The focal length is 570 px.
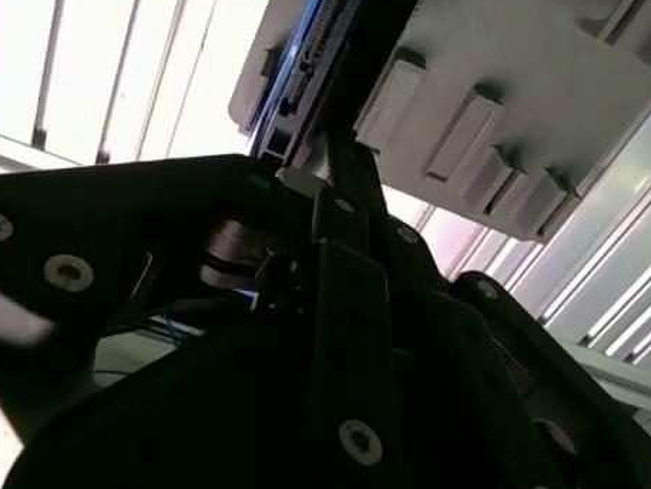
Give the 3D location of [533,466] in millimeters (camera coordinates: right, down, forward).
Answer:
(27, 28, 75)

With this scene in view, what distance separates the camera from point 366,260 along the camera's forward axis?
0.336 ft

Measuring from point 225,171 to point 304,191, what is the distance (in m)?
0.023

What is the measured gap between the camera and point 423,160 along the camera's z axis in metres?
0.328

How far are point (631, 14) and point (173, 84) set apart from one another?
23.7 centimetres

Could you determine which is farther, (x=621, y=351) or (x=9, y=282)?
(x=621, y=351)

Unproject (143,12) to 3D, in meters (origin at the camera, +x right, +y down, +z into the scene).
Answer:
(-0.097, -0.124, 0.289)

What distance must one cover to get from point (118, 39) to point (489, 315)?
10.44 inches

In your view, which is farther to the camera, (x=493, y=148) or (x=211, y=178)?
(x=493, y=148)

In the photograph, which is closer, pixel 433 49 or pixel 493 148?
pixel 433 49

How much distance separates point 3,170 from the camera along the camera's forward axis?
0.347 m

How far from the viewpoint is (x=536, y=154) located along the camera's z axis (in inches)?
12.83

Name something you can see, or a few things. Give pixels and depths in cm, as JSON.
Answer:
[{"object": "disk", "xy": [345, 40], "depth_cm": 14.6}, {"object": "plate", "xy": [514, 54], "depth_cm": 29.2}]

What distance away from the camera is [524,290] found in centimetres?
39.2

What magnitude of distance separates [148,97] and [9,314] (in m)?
0.274

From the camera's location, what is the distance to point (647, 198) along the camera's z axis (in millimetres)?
349

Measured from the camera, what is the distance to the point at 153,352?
1.423 meters

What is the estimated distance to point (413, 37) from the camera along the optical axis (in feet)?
0.943
